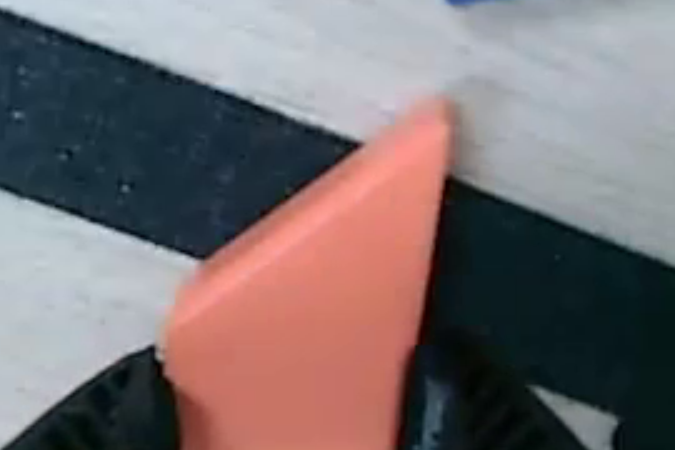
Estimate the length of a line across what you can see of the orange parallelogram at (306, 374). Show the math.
Real span ~ 2.6 cm
Edge pixels: (158, 348), (402, 391)
Apparent span = sqrt((402 - 158)**2 + (391 - 348)**2) = 248 px
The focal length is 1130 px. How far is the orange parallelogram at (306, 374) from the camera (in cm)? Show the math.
Depth = focal length * real span / apparent span = 1130 * 2.6 / 248 = 11.8 cm
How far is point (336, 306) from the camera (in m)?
0.114
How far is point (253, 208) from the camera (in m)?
0.115
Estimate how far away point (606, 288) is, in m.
0.118
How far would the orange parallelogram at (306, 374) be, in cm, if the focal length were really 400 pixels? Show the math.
Depth = focal length * real span / apparent span = 400 * 2.6 / 248 = 4.2 cm
